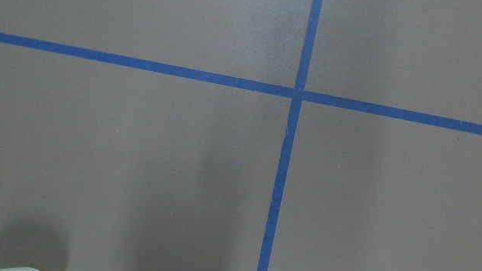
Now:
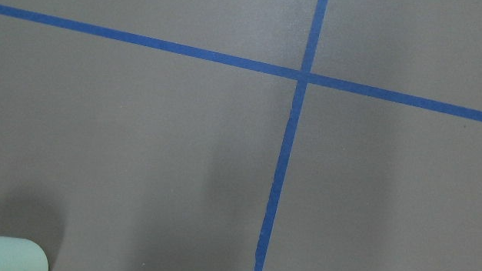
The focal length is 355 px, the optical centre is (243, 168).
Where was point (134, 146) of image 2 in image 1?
[133, 170]
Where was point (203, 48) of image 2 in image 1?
[196, 68]
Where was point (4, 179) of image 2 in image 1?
[4, 208]
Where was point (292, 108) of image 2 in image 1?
[287, 127]
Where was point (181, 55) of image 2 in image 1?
[174, 77]
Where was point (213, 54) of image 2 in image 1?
[207, 74]
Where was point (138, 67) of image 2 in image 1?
[133, 90]
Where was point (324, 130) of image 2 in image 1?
[319, 147]
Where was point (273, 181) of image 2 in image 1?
[271, 200]
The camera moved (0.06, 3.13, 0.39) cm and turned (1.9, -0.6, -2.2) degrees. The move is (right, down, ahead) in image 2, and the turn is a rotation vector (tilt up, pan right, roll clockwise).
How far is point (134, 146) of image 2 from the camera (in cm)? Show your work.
In image 1: (133, 170)
Lens distortion: small
Corrected for the turn = (133, 170) rotated by (-1.9, 0.6, 2.2) degrees = (137, 178)
Parallax in y = 178 - 146 = 32 px
Pixels from centre = 178 - 168 = 10 px
Depth = (focal length · move down - pixels from centre · move ahead) / parallax = (355 · 3.13 - 10 · 0.39) / 32 = (1111.15 - 3.9) / 32 = 1107.25 / 32 = 34.6 cm
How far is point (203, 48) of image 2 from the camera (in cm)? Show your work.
In image 1: (196, 68)
Lens distortion: small
Corrected for the turn = (196, 68) rotated by (-1.9, 0.6, 2.2) degrees = (204, 79)
Parallax in y = 79 - 48 = 31 px
Pixels from centre = 79 - 168 = -89 px
Depth = (focal length · move down - pixels from centre · move ahead) / parallax = (355 · 3.13 - (-89) · 0.39) / 31 = (1111.15 - (-34.71)) / 31 = 1145.86 / 31 = 37.0 cm
